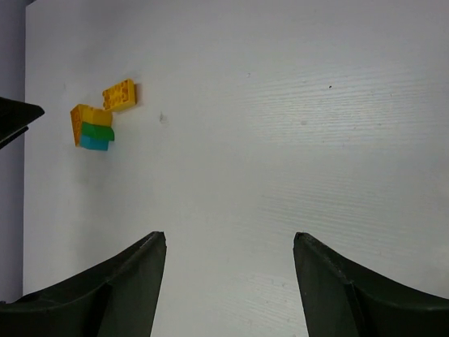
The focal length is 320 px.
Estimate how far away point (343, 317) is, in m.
0.084
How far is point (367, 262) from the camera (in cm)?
26.5
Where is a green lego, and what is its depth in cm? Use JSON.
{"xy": [102, 133], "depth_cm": 47.8}
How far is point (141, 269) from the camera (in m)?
0.113
